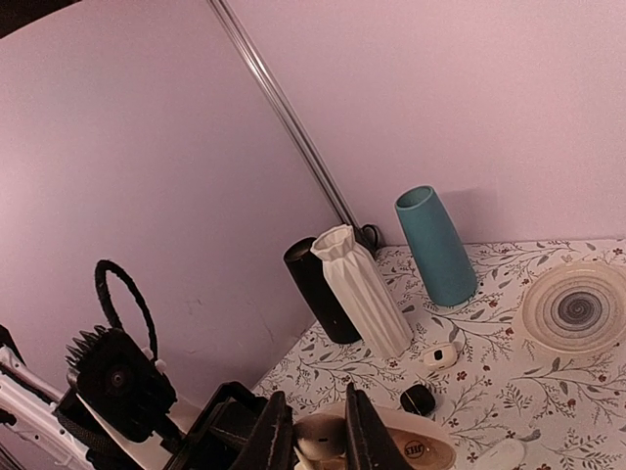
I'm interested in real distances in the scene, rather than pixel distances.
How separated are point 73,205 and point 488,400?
2.505 feet

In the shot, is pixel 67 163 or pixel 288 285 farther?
pixel 288 285

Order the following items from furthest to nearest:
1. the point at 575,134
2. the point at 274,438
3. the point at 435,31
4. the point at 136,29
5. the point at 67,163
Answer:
1. the point at 136,29
2. the point at 67,163
3. the point at 435,31
4. the point at 575,134
5. the point at 274,438

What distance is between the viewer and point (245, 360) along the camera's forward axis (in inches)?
28.68

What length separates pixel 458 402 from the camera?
39.6cm

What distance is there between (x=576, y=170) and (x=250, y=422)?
1.942 feet

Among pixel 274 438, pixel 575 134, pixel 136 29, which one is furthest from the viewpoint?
pixel 136 29

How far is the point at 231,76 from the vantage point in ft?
2.41

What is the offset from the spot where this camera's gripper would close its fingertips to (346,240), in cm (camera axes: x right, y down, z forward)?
(4.5, -4.2, 37.5)

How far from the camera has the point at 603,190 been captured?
0.41m

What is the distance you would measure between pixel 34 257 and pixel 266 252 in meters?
0.51

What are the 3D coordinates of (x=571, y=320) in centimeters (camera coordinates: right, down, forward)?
(37.4, 12.7, 37.3)

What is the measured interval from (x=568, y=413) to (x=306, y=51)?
2.612 ft

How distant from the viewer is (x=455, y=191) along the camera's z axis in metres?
0.64

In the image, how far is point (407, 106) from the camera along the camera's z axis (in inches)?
23.58

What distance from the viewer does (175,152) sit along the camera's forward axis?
65.4 centimetres

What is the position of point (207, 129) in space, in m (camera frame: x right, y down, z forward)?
(-0.238, -0.231, 0.700)

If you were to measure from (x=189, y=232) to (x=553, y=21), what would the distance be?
0.76 meters

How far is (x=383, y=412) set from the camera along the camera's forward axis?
0.10 meters

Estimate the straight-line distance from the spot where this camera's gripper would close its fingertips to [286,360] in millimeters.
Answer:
639

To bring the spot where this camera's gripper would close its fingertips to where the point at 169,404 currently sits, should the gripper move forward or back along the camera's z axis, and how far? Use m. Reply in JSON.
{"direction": "forward", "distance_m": 0.040}

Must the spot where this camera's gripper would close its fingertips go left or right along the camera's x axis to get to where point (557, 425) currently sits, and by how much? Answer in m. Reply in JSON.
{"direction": "right", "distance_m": 0.290}

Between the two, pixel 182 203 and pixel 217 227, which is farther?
pixel 217 227

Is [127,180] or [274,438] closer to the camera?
[274,438]

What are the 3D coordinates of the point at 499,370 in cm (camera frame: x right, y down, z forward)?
(26.5, 19.7, 40.0)

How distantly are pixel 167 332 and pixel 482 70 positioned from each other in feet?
2.52

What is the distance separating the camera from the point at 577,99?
1.217 feet
